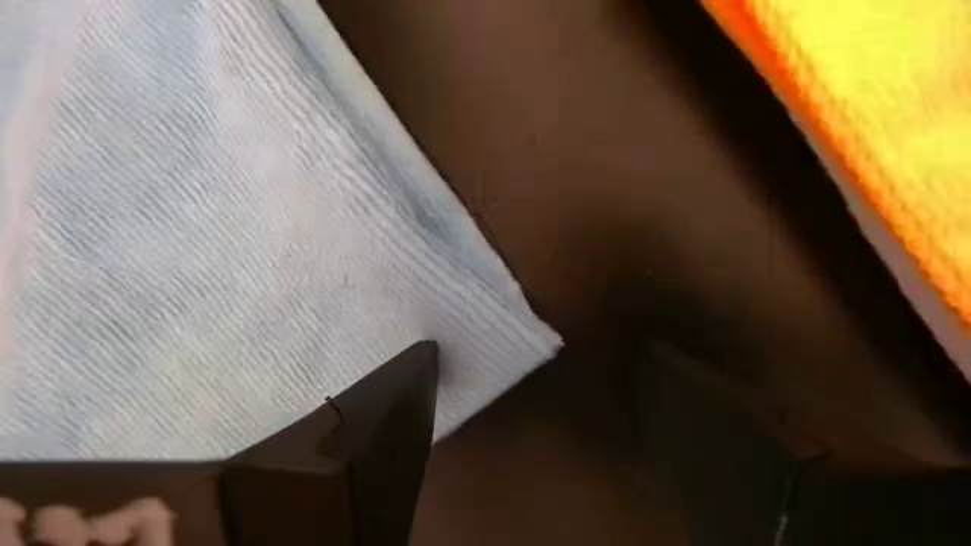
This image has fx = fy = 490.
> What lateral and vertical jog brings the TCP onto the line toward the ribbed cloth at (245,244)? Round it.
3 inches to the left, 1 inch up
> Left/right offset of the yellow-orange towel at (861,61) with respect to the end effector? Round it.
2 inches to the right
> depth of the ribbed cloth at (245,244)
Round it.
roughly 5 inches
> Am I supposed to move up or down in my camera frame to point at the yellow-orange towel?
up
